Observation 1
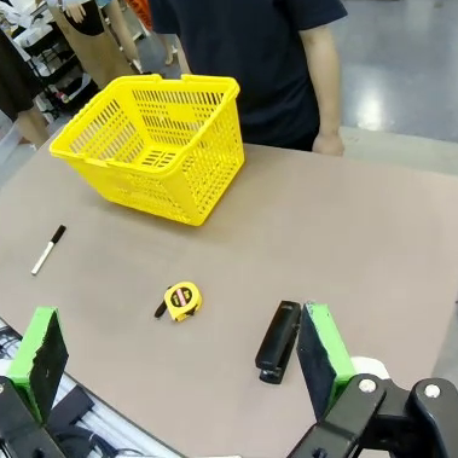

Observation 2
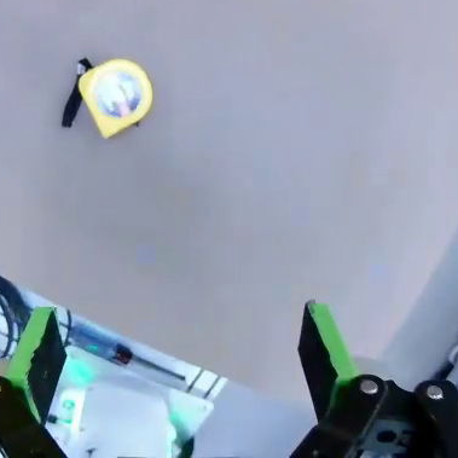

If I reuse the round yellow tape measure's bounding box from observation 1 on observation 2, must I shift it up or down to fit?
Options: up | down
up

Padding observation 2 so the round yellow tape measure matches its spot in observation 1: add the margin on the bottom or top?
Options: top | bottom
top

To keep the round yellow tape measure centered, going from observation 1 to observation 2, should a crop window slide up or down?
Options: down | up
up

